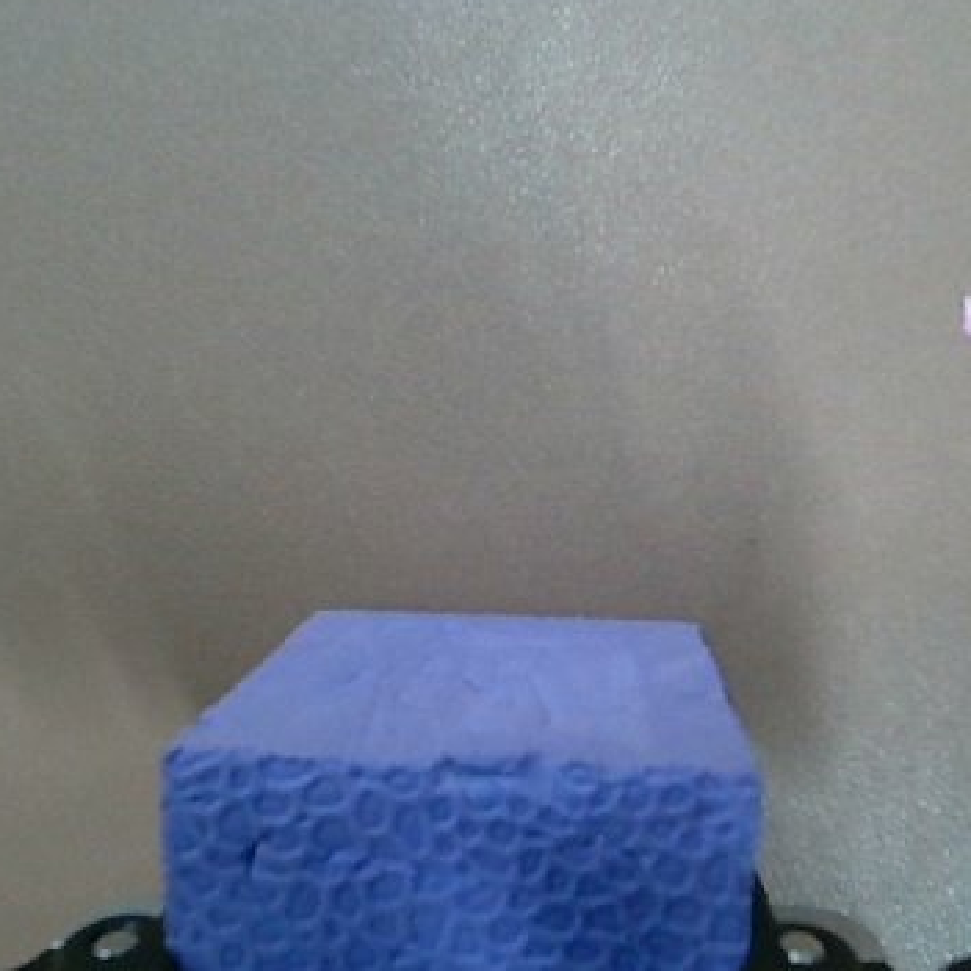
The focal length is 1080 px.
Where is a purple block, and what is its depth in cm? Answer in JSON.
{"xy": [460, 836], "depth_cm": 10.5}
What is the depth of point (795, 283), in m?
0.157
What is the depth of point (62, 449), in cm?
16.8
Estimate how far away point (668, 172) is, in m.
0.157
